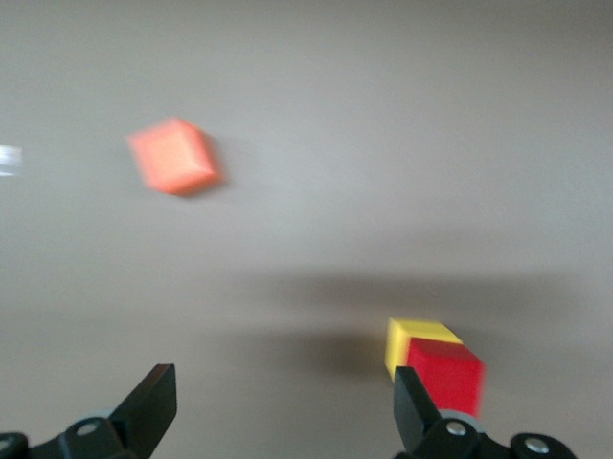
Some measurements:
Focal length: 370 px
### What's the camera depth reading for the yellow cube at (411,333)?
~33.5 cm

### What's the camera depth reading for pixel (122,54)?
~36.4 cm

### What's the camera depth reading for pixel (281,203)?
~36.6 cm

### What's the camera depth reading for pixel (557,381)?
~36.5 cm

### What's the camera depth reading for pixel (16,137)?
~37.1 cm

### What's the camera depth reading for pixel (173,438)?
~37.9 cm

